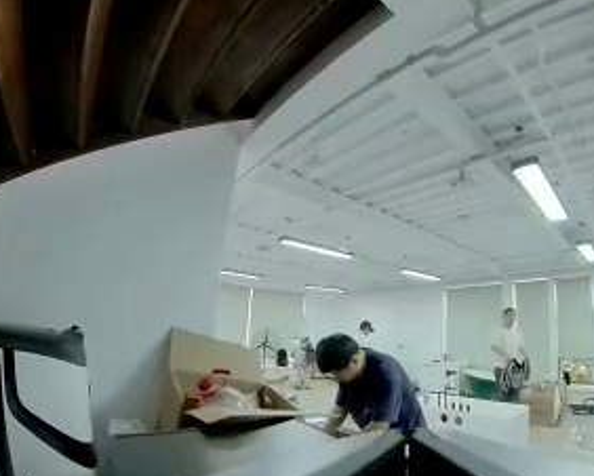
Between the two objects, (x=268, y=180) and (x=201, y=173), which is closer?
(x=201, y=173)

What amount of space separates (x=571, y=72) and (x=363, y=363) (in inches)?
80.55

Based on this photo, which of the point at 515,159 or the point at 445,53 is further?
the point at 515,159

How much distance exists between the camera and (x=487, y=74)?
1.53 m

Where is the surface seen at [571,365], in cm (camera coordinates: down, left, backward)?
(205.0, -435.5, -360.2)

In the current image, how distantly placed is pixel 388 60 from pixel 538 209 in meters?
2.22

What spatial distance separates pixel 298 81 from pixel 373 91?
1.423 ft

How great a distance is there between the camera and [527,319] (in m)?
4.37

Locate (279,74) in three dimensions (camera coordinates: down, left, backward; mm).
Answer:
(-949, 139, -1851)

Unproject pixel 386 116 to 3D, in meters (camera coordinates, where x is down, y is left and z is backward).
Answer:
(-0.853, -0.577, -2.108)

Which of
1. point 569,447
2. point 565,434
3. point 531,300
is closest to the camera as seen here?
point 569,447

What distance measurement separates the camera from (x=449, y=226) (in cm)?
386.8

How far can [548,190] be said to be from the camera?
6.011 ft

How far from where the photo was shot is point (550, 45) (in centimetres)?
119.3

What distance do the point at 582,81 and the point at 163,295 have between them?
2.70 meters

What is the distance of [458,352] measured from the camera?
4962 millimetres

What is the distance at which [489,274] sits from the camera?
4694 mm

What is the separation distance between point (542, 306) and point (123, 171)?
5.79 meters

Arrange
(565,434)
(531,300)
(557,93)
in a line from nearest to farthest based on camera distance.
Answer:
(557,93) → (565,434) → (531,300)

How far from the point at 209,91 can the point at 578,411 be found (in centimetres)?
640.9

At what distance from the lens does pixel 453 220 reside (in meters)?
3.64

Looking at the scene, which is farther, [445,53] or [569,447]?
[569,447]

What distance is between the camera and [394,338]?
17.591ft
